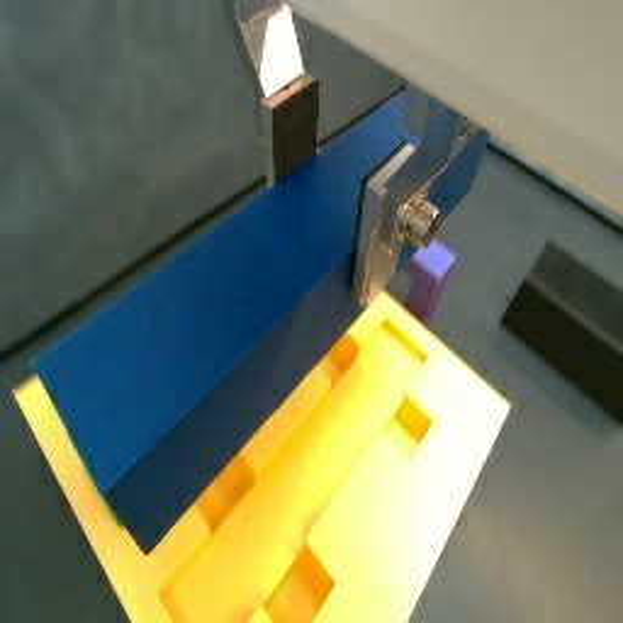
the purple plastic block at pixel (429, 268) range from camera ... 12.0 inches.
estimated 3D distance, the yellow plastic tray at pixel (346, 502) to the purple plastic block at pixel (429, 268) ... 6.2 inches.
